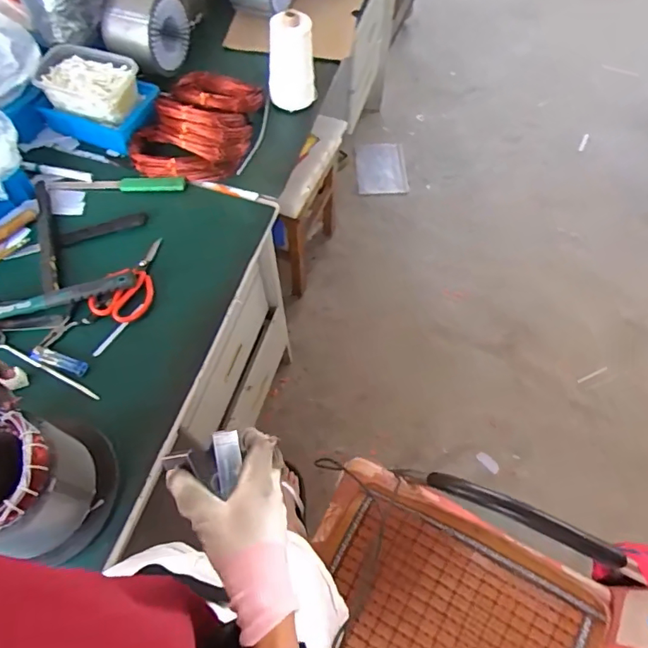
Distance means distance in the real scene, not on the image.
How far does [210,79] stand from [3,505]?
2.636 feet

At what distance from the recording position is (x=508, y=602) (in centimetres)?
77.8

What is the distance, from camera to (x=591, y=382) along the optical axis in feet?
4.91

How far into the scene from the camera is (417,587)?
80.7 cm

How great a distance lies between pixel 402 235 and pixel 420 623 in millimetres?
1204

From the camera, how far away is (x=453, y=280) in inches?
63.75

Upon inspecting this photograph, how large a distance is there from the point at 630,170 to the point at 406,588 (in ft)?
5.62

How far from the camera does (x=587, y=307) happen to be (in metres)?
1.60

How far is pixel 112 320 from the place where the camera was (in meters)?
0.78

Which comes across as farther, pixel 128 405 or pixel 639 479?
pixel 639 479

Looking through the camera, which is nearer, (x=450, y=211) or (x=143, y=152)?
(x=143, y=152)

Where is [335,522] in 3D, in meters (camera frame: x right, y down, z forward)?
(0.020, 0.334, 0.847)

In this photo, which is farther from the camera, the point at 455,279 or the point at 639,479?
the point at 455,279

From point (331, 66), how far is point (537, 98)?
126.9 cm

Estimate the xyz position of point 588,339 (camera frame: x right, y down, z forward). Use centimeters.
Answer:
(81.5, 4.8, 155.2)

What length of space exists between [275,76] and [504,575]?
0.95m

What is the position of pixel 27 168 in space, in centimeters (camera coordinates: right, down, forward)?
(-52.4, -27.4, 89.2)

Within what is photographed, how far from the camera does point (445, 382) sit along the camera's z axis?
1.57 meters

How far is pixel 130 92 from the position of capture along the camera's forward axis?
2.875ft

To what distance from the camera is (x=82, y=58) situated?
86.9 cm

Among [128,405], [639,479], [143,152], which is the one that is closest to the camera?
[128,405]

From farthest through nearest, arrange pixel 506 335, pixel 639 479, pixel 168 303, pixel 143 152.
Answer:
pixel 506 335
pixel 639 479
pixel 143 152
pixel 168 303

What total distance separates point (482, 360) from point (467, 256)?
1.136ft
